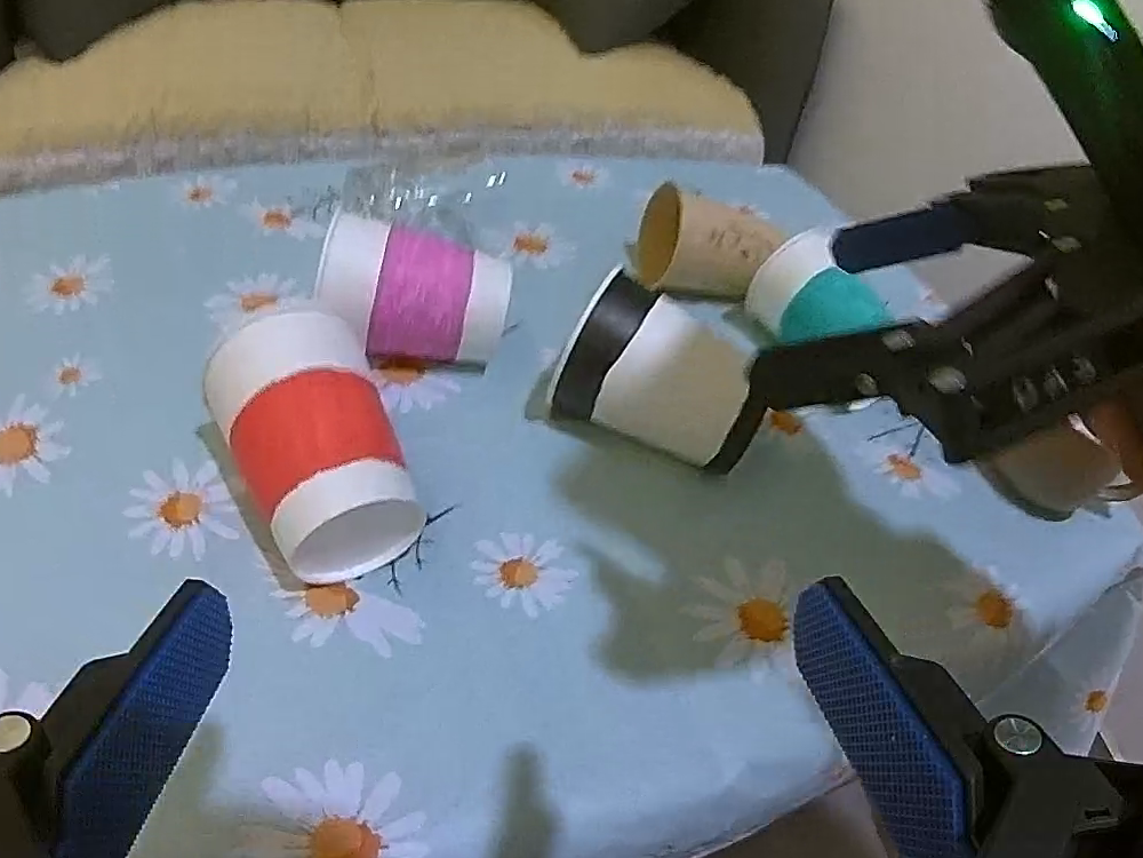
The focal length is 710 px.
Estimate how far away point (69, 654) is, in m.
0.210
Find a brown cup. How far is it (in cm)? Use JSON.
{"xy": [714, 249], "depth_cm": 40.8}
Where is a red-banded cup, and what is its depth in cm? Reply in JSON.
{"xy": [314, 444], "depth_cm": 23.3}
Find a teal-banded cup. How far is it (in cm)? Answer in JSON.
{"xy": [817, 301], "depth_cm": 36.9}
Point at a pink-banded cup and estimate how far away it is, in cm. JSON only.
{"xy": [417, 301], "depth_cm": 32.2}
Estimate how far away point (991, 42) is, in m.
0.641
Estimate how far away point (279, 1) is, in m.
0.999
